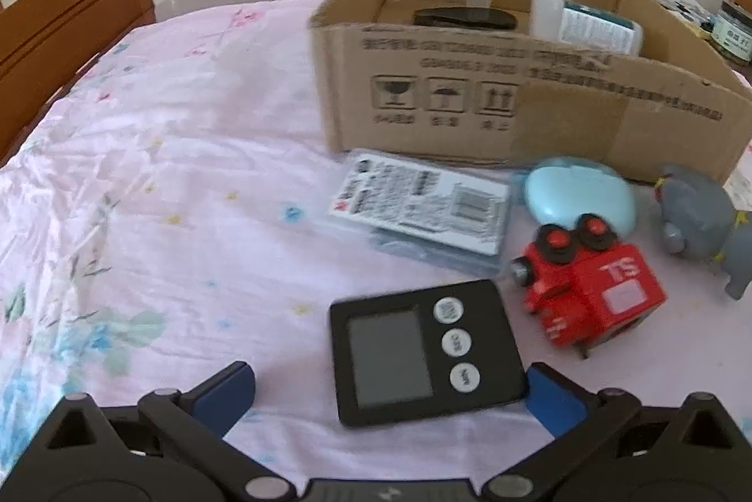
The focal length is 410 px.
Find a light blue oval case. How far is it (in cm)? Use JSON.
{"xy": [578, 198], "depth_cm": 17.4}
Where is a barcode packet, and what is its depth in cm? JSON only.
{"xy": [422, 209], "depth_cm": 18.3}
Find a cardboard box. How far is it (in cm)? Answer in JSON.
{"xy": [532, 99], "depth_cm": 17.3}
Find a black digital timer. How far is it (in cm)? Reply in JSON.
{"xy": [425, 349], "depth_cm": 14.8}
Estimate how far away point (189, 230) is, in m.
0.188
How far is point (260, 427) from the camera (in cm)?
13.7
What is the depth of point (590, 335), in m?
0.139
